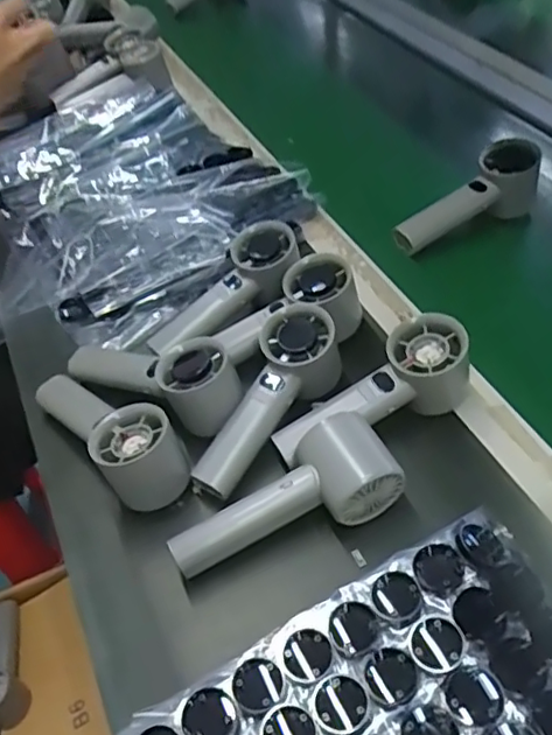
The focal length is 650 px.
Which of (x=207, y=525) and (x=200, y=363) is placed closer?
(x=207, y=525)

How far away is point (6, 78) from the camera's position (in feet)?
2.108

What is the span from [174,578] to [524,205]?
0.497 m

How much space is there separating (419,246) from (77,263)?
336mm

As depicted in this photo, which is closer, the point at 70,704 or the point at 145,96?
the point at 70,704

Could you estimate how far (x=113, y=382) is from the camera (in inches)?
20.93

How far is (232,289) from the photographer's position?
0.572 m

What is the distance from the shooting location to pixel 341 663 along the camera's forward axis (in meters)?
0.361

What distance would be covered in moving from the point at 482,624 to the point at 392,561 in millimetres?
62

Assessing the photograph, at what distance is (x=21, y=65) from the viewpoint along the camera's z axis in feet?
2.088

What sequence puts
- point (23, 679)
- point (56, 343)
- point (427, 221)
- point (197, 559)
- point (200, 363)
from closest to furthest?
point (197, 559) < point (200, 363) < point (56, 343) < point (427, 221) < point (23, 679)

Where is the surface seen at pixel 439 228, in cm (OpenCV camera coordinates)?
(16.3, -13.9, 66.0)

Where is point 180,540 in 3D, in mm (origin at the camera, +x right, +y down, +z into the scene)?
(-62, 113, 420)

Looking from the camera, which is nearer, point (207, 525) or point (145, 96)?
point (207, 525)

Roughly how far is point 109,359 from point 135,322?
0.056 meters

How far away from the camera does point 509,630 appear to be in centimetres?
36.4

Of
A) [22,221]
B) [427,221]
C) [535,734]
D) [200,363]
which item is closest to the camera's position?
[535,734]

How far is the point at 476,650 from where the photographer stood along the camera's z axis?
1.172 ft

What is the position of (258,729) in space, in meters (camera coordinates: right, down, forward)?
(-0.009, 0.194, 0.342)

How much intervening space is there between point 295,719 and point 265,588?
9.8 centimetres

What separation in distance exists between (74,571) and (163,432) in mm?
117

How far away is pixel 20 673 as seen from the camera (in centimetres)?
82.1

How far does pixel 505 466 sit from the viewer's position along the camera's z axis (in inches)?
18.94
